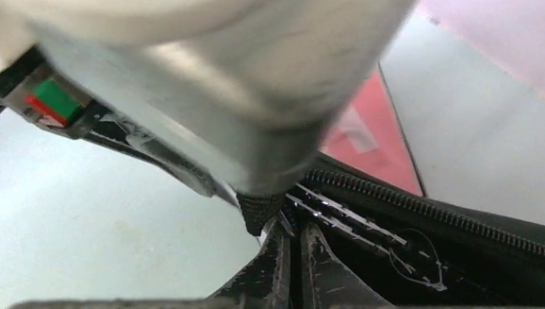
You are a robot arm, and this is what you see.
Along the viewing direction, how far away is the point at 57,110?
Answer: 8.4 centimetres
Along the viewing direction, how far away is the point at 216,224?
Answer: 35.3 centimetres
Along the viewing direction, how far away is the point at 541,252?
Answer: 12.8 centimetres
Along the viewing direction, how far away is the point at 378,77?
Answer: 50.7 centimetres
Along the viewing direction, how far away is the point at 347,289?
Answer: 8.3 centimetres
Along the viewing direction, how far away is the point at 451,266?
Answer: 13.6 centimetres
What's the camera depth reading for the point at 480,258?
Answer: 13.3 centimetres
